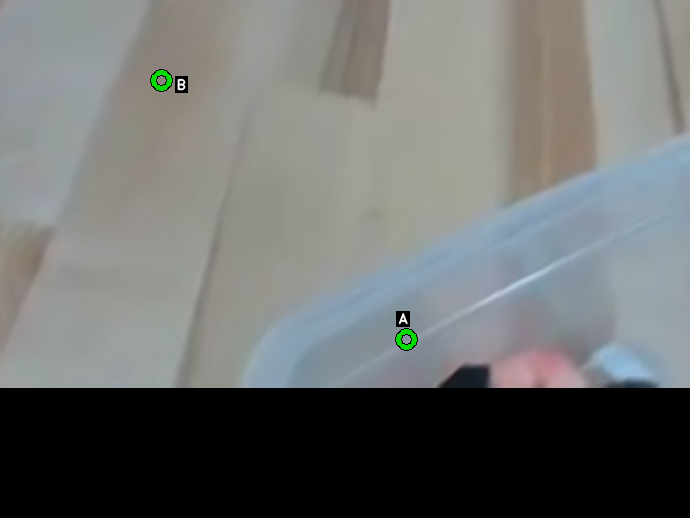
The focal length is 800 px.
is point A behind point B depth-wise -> No
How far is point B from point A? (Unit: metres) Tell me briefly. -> roughly 0.170 metres
